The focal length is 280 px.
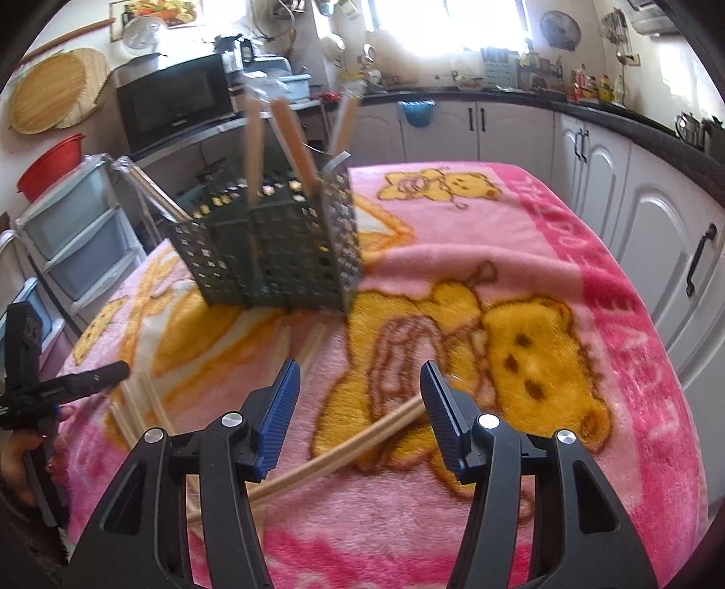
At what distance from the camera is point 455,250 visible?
263 millimetres

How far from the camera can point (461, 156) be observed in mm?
1259

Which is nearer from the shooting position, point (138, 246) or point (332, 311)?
point (332, 311)

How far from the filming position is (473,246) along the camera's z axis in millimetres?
263

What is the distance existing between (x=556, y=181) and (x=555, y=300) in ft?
4.227

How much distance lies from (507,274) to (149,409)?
35.5 cm

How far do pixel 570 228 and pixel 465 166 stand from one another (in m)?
0.306

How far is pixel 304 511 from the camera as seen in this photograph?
0.398 ft

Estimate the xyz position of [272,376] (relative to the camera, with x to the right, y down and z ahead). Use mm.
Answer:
(-67, 60, 200)

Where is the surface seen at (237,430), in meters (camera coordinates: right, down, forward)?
(-0.036, 0.039, 0.070)

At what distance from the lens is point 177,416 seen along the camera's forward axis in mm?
179

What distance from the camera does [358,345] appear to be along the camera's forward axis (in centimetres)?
21.2

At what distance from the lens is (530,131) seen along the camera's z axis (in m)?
0.993

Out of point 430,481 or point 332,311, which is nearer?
point 430,481

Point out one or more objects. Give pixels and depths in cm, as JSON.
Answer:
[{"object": "dark perforated basket", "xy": [276, 253], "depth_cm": 21.2}, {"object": "pink bear-print blanket", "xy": [521, 235], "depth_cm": 28.8}]

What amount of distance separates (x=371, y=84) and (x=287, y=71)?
544 millimetres

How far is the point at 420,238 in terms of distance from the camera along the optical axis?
1.027 ft

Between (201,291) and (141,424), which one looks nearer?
(141,424)
